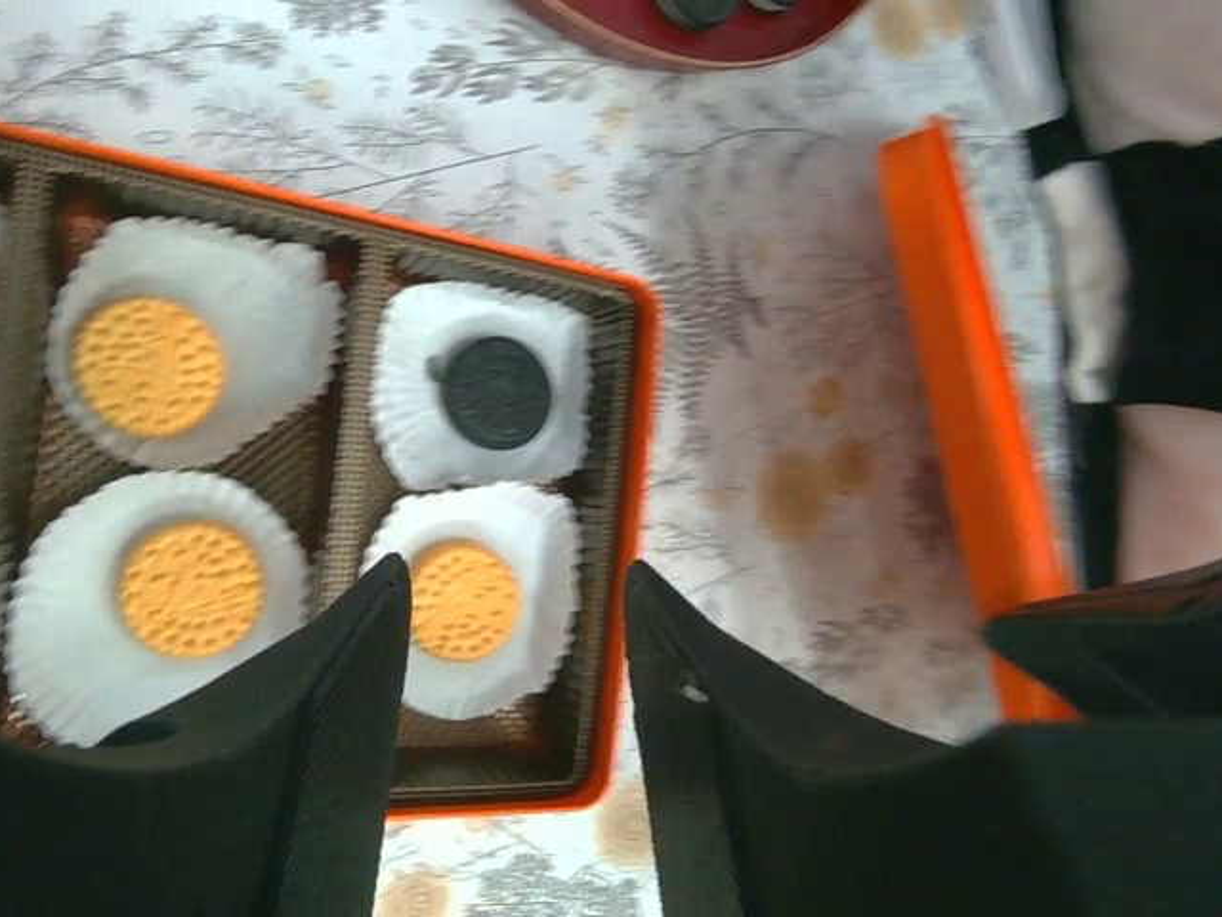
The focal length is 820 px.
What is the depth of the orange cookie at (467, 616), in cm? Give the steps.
Physical size ~ 4.7 cm
Opposite edges: (467, 541), (467, 660)
Apparent size = 660 - 541 = 119 px
Depth = focal length * physical size / apparent size = 820 * 4.7 / 119 = 32.4 cm
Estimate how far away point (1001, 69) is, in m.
0.469
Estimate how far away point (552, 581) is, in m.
0.336
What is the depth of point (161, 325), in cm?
27.9
